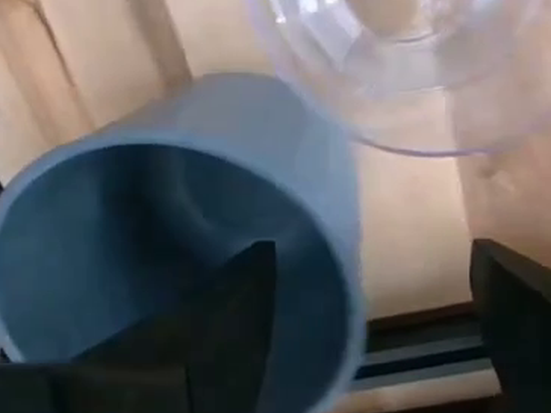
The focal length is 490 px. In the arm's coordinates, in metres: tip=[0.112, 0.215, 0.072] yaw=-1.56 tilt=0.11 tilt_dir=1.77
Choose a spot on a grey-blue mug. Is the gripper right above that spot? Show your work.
Grey-blue mug: pixel (180, 244)
Spot straight below the gripper: (386, 147)
Gap right in the picture ≈ -0.075 m
Gap up in the picture ≈ -0.034 m
Picture right, in the arm's axes = (cos(yaw), sin(yaw)) = (cos(-1.56), sin(-1.56)) = (0.011, -1.000)
Picture up, in the arm's axes = (-sin(yaw), cos(yaw)) = (1.000, 0.011)
Move = gap right · picture right + gap up · picture up = -0.075 · (0.011, -1.000) + (-0.034) · (1.000, 0.011) = (-0.035, 0.075) m
Target = tip + move = (0.112, 0.215) + (-0.035, 0.075) = (0.077, 0.290) m
Distance to move = √((-0.035)² + 0.075²) = 0.083 m
Lined up (within 0.02 m)? 0.083 ≥ 0.02, so no
